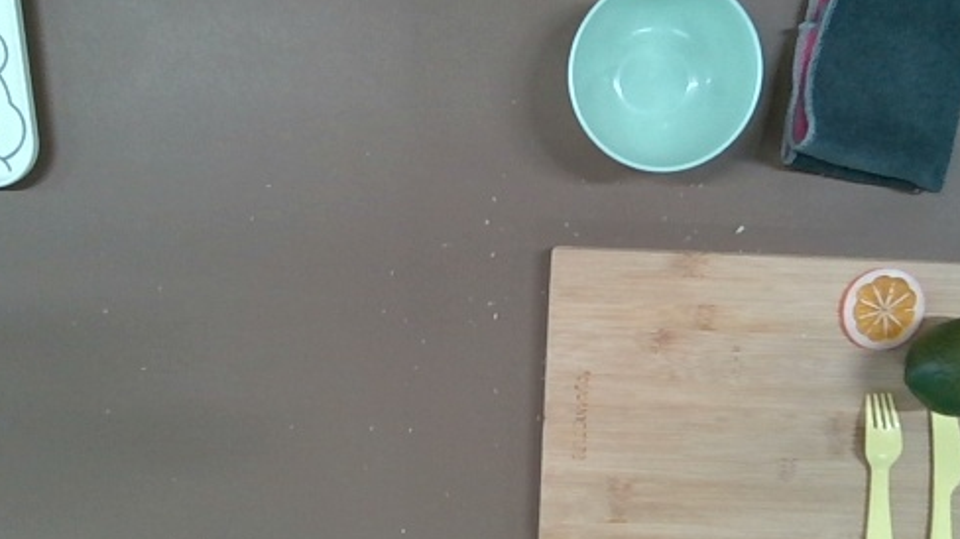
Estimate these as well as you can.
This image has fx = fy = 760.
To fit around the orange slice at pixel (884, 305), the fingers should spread 6 centimetres.
